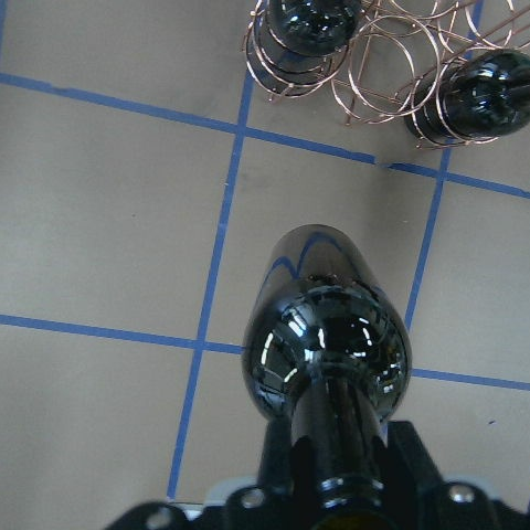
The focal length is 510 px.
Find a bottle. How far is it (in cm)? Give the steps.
Location: (491, 94)
Edges: (483, 54), (518, 128)
Apparent span = √((518 − 483)² + (128 − 54)²) = 82 px
Physical span ≈ 6.9 cm
Depth = focal length × physical span / apparent span = 510 × 6.9 / 82 = 42.9 cm
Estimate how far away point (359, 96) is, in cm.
54.4
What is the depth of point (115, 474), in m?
0.575
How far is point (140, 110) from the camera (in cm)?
52.4
